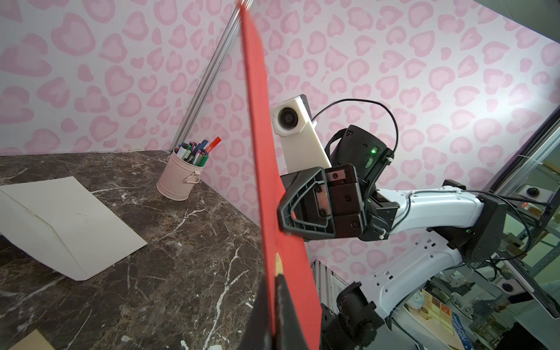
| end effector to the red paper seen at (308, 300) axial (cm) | 2.6 |
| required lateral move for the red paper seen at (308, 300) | right |
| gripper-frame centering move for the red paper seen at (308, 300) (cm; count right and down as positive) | 2.5, 5.4 |
